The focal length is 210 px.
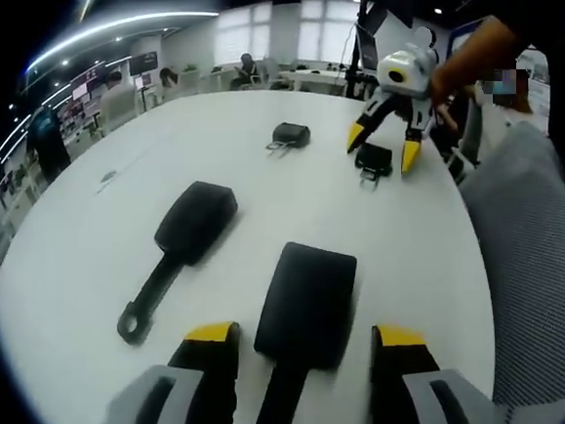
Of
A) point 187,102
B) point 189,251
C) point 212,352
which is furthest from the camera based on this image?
point 187,102

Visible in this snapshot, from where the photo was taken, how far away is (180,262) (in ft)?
0.516

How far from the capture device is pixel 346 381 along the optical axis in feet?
0.305

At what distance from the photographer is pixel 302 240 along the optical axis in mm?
181

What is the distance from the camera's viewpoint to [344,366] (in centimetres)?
10.1

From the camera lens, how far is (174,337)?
11.4 cm

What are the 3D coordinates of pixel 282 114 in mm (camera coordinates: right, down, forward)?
(-4, -243, 477)

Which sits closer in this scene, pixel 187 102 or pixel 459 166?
pixel 459 166

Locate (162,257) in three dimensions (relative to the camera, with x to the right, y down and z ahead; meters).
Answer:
(-0.106, 0.037, 0.157)

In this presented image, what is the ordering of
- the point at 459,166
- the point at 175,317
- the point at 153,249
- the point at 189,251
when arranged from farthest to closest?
the point at 459,166
the point at 153,249
the point at 189,251
the point at 175,317

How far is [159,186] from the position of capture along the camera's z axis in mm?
255

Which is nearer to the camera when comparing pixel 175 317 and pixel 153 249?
pixel 175 317

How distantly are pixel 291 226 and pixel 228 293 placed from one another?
0.086m

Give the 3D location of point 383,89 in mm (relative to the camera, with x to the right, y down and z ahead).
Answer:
(150, -197, 256)

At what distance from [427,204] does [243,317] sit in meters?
0.251

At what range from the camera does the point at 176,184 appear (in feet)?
0.838

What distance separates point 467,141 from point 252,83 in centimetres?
427.0

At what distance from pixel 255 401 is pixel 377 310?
4.22 inches

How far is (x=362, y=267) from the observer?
158 millimetres

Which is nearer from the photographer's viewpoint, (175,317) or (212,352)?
(212,352)

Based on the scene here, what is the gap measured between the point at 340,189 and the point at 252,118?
1.069 ft

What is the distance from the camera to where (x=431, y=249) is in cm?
16.8

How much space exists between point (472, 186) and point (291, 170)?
11.26 inches
